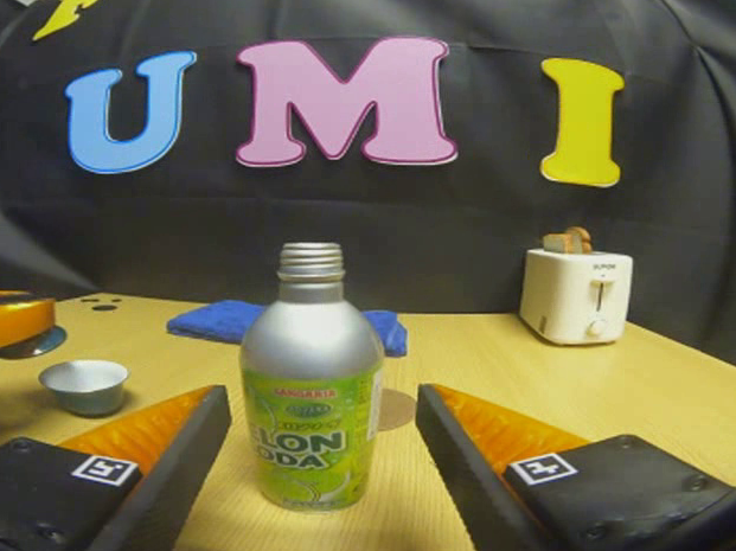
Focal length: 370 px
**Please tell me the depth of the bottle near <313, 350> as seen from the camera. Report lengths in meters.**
Roughly 0.143 meters

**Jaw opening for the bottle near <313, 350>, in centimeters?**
Roughly 6.0 centimeters

